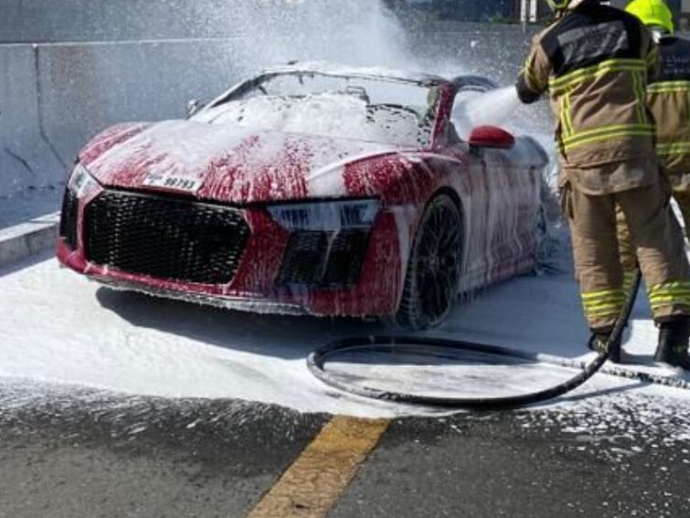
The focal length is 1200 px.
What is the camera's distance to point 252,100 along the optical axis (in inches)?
270

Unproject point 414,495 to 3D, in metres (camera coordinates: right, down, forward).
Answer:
(0.22, 0.76, 3.85)

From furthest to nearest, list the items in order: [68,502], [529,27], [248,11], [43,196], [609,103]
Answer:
[529,27] > [248,11] > [43,196] > [609,103] > [68,502]

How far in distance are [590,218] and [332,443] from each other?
1.76 metres

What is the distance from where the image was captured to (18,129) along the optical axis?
8741 mm

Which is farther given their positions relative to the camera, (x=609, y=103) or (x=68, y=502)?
(x=609, y=103)

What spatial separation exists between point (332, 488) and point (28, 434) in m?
1.16

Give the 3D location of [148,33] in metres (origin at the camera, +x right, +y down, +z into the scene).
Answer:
(-4.35, -4.99, 26.59)

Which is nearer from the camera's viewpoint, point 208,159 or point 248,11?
point 208,159

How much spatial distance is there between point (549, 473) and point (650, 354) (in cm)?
172

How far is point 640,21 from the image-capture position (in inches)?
208

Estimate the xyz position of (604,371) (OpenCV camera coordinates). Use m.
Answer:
(1.14, 0.50, 5.28)

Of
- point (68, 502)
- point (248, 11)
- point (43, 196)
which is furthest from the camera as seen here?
point (248, 11)

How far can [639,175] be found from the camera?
16.8ft

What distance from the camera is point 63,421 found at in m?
4.39

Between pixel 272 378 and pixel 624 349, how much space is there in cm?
177

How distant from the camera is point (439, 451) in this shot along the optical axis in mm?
4253

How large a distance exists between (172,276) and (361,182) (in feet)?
3.08

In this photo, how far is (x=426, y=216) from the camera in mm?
5616

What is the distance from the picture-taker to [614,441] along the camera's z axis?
14.4 feet

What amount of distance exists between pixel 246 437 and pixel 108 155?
6.49 feet

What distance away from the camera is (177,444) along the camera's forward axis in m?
4.20

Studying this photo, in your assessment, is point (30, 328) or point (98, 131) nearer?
point (30, 328)
